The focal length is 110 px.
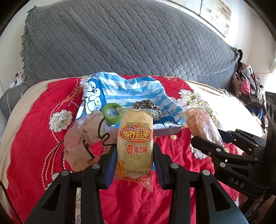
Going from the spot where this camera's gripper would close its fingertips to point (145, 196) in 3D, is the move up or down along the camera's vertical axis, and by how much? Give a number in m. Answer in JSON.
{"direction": "down", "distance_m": 0.134}

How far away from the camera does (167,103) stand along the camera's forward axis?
1.209ft

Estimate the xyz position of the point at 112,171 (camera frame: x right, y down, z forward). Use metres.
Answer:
(-0.021, 0.048, 0.086)

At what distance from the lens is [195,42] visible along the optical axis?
567mm

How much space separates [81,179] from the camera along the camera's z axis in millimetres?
64

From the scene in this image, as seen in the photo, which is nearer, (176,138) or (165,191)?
(165,191)

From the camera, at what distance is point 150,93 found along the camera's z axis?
1.388 feet

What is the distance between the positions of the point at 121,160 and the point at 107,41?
61.7 centimetres

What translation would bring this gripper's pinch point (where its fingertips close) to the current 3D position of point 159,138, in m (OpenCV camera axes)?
(0.067, 0.025, 0.171)

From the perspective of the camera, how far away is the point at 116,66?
1.906 feet

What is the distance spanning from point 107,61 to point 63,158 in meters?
0.55

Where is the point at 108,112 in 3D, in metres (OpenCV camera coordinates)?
(-0.092, -0.020, 0.340)

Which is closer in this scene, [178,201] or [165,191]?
[178,201]

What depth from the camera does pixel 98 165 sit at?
0.08 metres

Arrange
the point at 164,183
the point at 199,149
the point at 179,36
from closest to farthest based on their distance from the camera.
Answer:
1. the point at 164,183
2. the point at 199,149
3. the point at 179,36

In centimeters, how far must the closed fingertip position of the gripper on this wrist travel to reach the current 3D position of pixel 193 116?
9.1

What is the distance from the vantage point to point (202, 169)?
23.5 cm

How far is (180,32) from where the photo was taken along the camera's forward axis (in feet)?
1.68

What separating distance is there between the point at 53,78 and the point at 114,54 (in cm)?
41.1

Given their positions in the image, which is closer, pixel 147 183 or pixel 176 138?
pixel 147 183

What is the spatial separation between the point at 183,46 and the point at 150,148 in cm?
79.0

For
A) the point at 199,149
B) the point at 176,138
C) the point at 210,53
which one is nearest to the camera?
the point at 199,149

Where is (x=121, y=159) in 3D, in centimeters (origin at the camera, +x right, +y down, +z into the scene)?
(-1.4, 4.1, 10.0)

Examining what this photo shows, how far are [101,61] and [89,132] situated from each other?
0.58 m

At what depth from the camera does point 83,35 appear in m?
0.40

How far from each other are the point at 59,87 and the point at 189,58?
86.7 centimetres

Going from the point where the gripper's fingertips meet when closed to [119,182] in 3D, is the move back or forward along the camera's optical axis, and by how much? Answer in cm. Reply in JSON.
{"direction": "forward", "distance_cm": 7.5}
